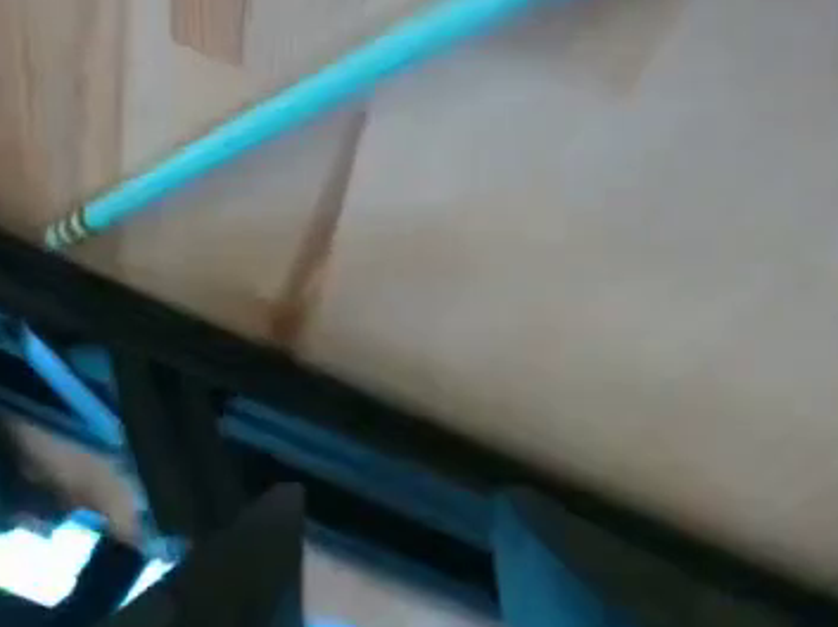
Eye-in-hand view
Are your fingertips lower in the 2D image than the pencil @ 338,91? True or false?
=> True.
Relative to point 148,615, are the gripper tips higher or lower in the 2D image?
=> Higher.
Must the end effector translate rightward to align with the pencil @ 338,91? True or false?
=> False.
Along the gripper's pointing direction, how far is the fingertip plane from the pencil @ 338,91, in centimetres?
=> 6.8 cm.
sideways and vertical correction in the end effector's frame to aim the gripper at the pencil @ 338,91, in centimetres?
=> Left: 1.1 cm; up: 6.0 cm.
